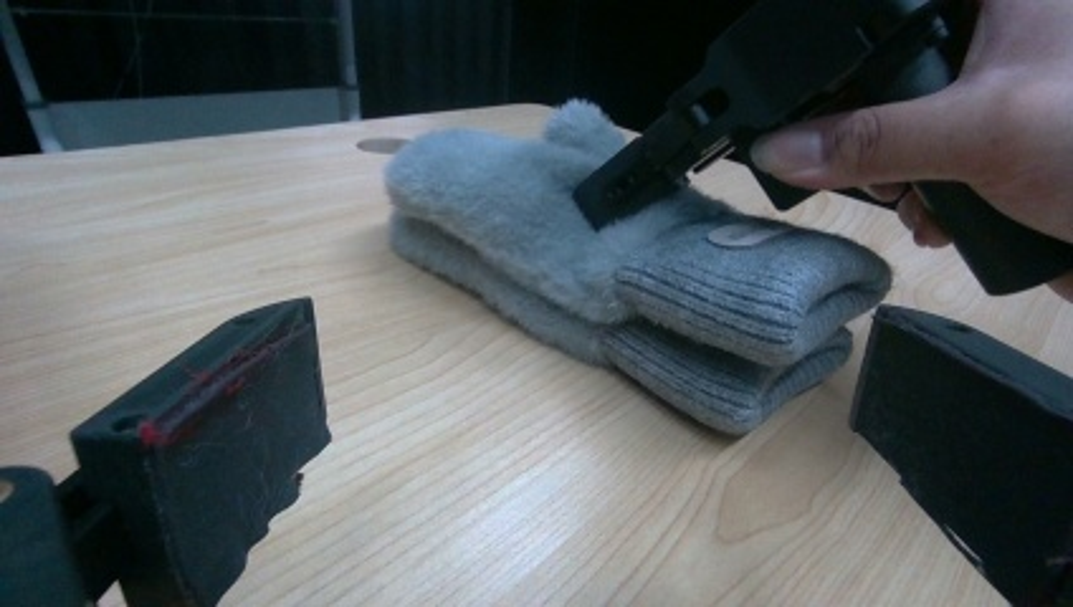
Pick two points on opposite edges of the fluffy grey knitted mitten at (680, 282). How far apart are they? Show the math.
Actual span ≈ 20.9 cm
Endpoints: (413, 142), (839, 365)
Span in pixels = √((839 − 413)² + (365 − 142)²) = 481 px
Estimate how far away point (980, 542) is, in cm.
7.1
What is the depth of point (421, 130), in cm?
51.7
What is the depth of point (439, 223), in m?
0.248
